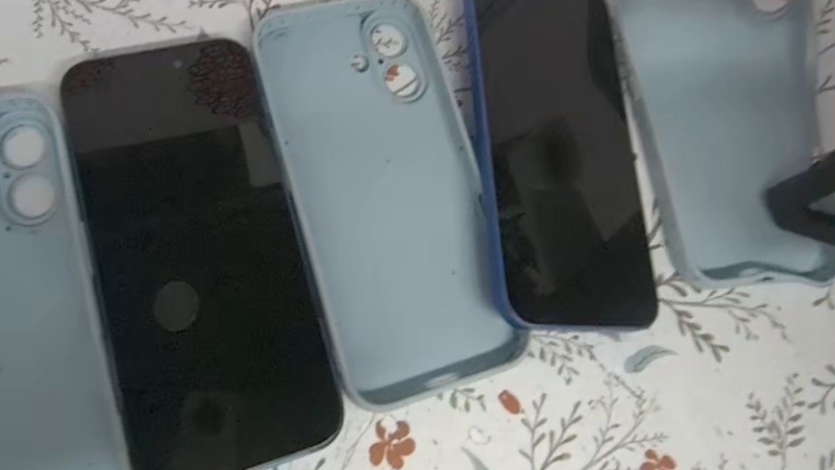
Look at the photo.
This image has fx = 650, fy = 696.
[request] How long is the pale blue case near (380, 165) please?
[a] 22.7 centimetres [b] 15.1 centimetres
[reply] [b]
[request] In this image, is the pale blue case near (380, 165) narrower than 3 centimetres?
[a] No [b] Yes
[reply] [a]
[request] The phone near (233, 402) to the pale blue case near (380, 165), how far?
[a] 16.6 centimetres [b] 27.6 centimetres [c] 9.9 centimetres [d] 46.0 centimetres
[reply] [c]
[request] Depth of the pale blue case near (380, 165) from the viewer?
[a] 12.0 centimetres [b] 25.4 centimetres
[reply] [b]
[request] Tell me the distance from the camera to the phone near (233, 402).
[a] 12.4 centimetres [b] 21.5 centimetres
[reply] [b]
